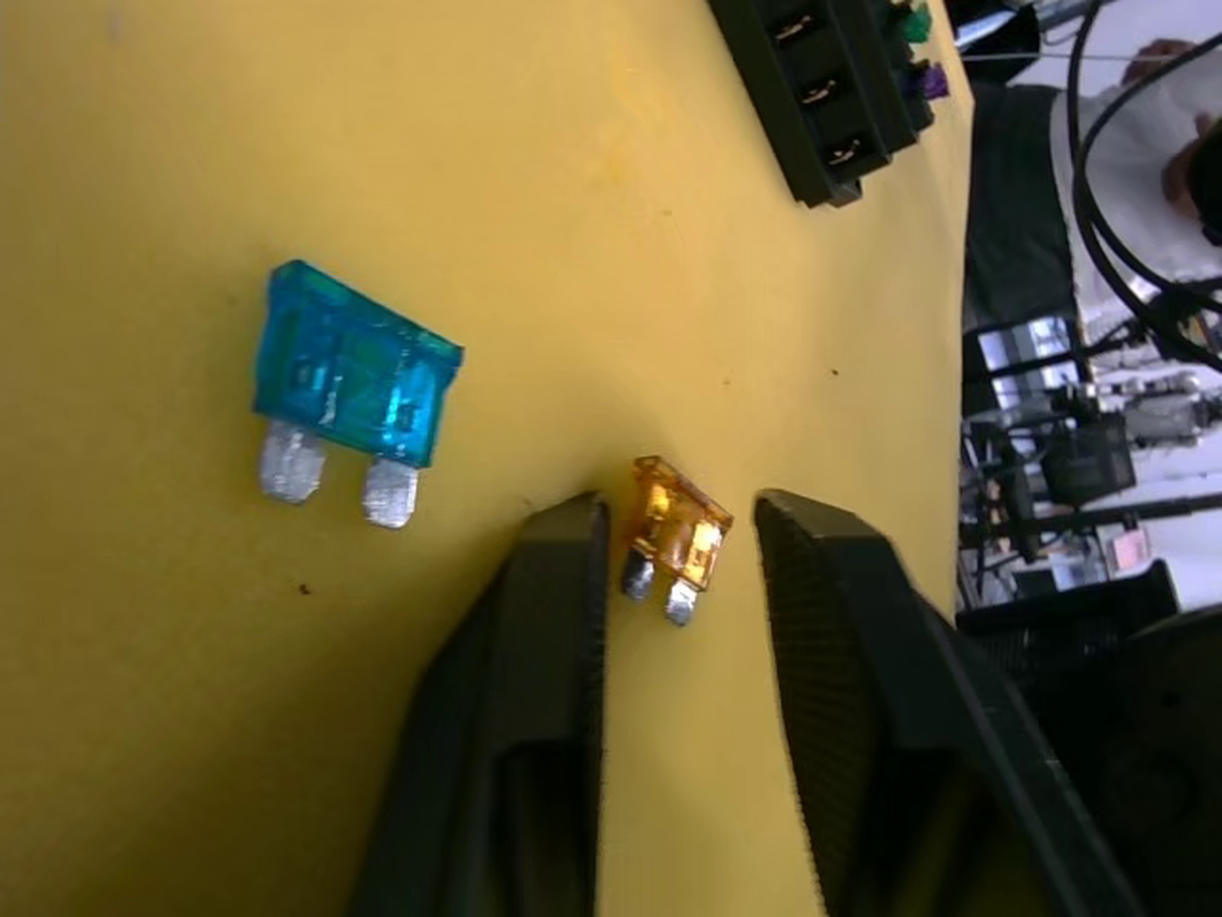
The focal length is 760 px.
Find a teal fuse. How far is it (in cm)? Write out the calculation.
Pixel: (350, 373)
Endpoints: (256, 369), (439, 425)
Apparent span = √((439 - 256)² + (425 - 369)²) = 191 px
Actual span ≈ 1.8 cm
Distance = focal length · actual span / apparent span = 760 · 1.8 / 191 = 7.2 cm
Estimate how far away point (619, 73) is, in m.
0.125
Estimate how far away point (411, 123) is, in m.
0.086
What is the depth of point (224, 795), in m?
0.057
